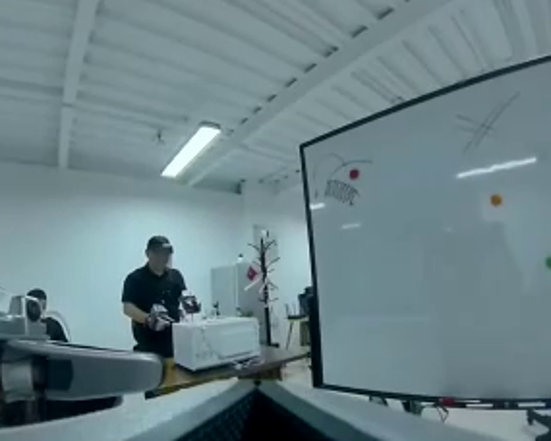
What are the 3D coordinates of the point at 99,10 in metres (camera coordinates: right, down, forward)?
(-1.122, -1.390, 1.506)

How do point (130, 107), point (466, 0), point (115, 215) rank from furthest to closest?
point (115, 215) > point (130, 107) > point (466, 0)

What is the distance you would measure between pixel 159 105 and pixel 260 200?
7.523ft

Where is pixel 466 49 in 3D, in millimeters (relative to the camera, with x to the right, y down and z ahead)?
(1597, -1433, 2040)

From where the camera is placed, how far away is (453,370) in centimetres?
67.2

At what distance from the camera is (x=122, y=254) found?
3374 mm

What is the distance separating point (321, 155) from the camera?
1.054 m

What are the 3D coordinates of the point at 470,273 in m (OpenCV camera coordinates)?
(0.516, 0.135, 0.691)

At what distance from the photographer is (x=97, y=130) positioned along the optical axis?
281.4 cm

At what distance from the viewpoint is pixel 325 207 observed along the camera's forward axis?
40.09 inches

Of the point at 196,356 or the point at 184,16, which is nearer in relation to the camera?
the point at 196,356

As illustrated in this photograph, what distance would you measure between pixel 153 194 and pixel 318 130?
231.9cm

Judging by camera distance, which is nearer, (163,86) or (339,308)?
(339,308)

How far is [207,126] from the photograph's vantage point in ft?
7.655

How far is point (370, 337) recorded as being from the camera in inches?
33.25

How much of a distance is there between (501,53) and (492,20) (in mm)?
453

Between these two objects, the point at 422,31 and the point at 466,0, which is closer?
the point at 466,0

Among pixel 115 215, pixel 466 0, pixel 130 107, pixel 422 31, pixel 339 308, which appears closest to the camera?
pixel 339 308

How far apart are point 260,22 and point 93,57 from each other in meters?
1.293

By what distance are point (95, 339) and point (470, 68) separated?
4809 millimetres

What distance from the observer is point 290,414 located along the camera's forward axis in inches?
3.16

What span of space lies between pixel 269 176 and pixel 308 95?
221.4 cm

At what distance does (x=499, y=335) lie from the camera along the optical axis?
615 mm
